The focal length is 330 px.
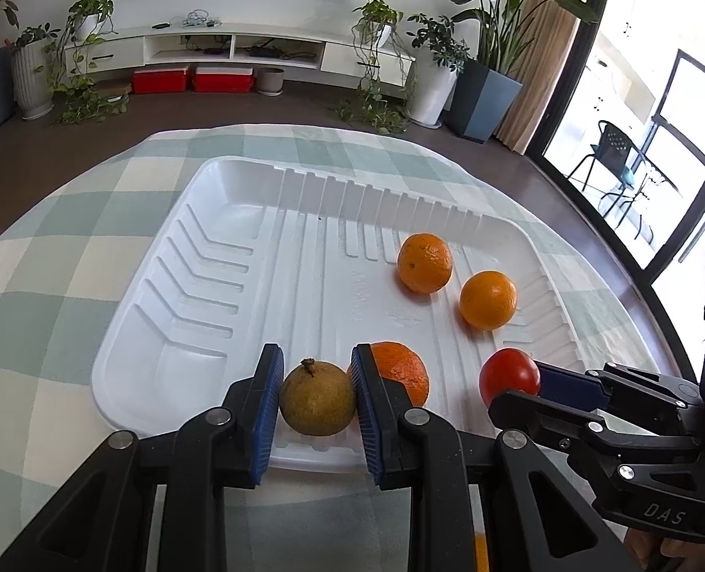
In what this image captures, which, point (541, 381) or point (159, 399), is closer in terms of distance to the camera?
point (159, 399)

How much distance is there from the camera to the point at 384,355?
0.136 meters

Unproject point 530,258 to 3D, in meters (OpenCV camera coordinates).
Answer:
(0.153, -0.022, 0.248)

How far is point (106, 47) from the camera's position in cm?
96.9

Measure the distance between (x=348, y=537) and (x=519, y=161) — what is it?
8.515 feet

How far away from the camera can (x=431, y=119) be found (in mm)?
1871

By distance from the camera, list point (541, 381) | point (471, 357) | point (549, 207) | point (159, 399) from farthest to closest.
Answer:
point (549, 207)
point (471, 357)
point (541, 381)
point (159, 399)

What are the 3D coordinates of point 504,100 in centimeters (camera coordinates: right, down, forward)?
(105.9, -121.2, 175.1)

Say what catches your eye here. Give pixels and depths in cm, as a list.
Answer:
- white tray (200, 304): 16.5 cm
- brownish-green fruit (317, 397): 10.0 cm
- checked cloth (37, 272): 13.2 cm

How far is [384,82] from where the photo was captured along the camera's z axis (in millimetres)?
1667

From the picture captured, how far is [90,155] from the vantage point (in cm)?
93.6

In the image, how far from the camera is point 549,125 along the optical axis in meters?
2.033

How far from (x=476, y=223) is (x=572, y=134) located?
2.794 meters

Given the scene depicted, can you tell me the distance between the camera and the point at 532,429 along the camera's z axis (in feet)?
0.369

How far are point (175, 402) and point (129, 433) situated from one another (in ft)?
0.226

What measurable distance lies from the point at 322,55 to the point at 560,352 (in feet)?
5.888

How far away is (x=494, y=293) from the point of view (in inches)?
7.46

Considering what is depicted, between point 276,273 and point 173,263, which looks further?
point 276,273
